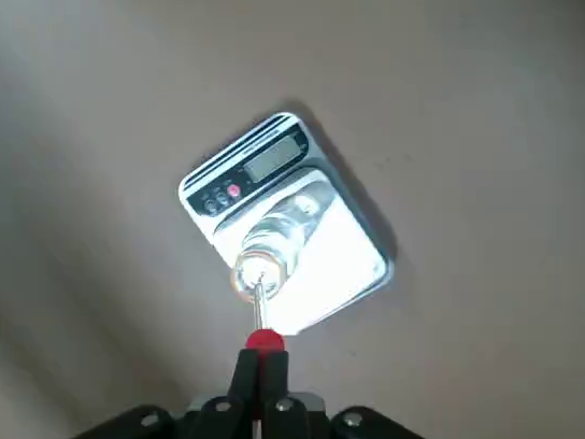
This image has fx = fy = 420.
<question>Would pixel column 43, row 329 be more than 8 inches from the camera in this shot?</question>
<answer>yes</answer>
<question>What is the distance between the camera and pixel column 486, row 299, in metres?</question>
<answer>From the viewpoint of this photo, pixel column 486, row 299 is 0.448 metres away.</answer>
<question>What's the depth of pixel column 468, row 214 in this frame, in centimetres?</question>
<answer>The depth of pixel column 468, row 214 is 42.7 centimetres.</answer>
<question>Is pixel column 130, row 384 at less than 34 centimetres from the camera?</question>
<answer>no</answer>
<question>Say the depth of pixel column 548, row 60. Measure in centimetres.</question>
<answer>From the viewpoint of this photo, pixel column 548, row 60 is 38.7 centimetres away.</answer>
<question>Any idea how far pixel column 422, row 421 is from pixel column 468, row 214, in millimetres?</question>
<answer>From pixel column 422, row 421 to pixel column 468, row 214 it is 254 millimetres.</answer>
